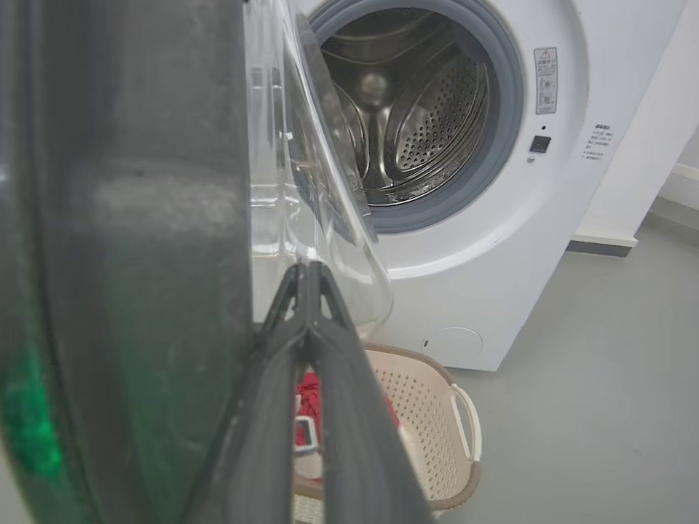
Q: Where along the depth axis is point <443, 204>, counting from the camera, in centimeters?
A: It's roughly 57.2 cm from the lens.
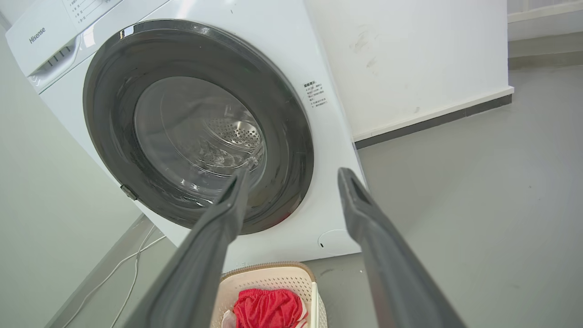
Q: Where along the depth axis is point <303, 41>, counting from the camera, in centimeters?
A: It's roughly 36.1 cm from the lens.
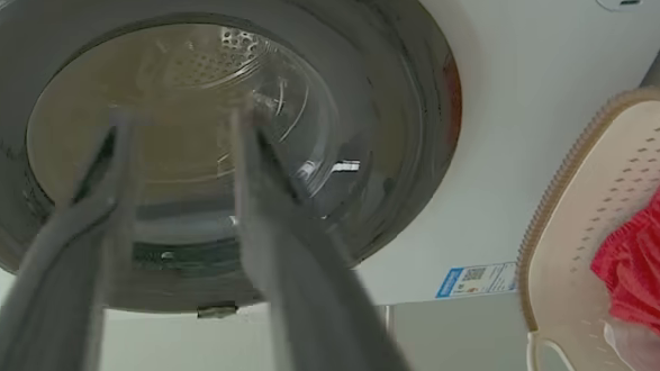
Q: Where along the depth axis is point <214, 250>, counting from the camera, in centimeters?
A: It's roughly 65.8 cm from the lens.
